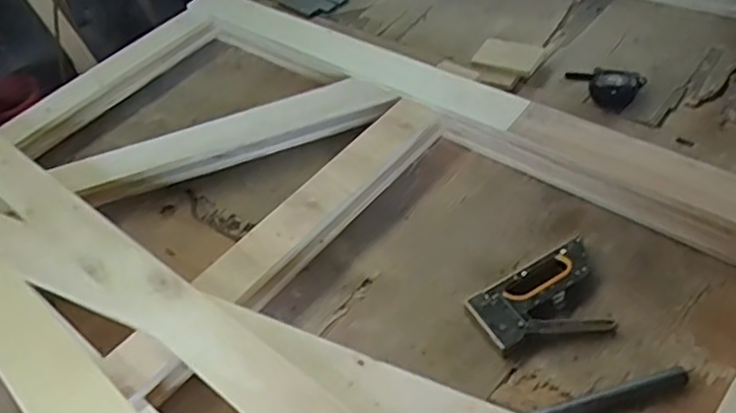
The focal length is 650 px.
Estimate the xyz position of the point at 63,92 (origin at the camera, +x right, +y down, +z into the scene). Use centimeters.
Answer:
(-53.2, -20.0, 113.6)

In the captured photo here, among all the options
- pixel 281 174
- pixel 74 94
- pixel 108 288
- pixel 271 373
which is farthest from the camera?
pixel 74 94

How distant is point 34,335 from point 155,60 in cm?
69.5

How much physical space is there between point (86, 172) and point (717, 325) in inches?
35.00

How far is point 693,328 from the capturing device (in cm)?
74.6

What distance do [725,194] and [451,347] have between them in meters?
0.364

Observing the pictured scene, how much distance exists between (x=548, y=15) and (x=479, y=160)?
0.339m

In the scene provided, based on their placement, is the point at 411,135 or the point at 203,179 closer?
the point at 411,135

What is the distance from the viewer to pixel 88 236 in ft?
2.754

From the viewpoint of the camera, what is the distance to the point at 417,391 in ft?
2.178

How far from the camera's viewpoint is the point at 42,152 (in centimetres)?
105.7

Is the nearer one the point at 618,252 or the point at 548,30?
the point at 618,252

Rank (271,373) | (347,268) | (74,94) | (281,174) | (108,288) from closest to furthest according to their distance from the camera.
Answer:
(271,373)
(108,288)
(347,268)
(281,174)
(74,94)

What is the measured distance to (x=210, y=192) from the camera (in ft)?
3.310

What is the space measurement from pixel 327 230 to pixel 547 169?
1.020 ft

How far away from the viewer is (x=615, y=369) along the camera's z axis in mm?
726

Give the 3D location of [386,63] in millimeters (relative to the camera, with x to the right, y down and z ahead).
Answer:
(30, -232, 1054)

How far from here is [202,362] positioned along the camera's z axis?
70.5 cm

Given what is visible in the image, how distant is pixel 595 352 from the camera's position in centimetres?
73.8

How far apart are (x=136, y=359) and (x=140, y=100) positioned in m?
0.617

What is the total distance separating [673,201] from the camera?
2.570 feet

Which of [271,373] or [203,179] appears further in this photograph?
[203,179]

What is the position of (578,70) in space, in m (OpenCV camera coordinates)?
(0.342, -0.221, 1.056)
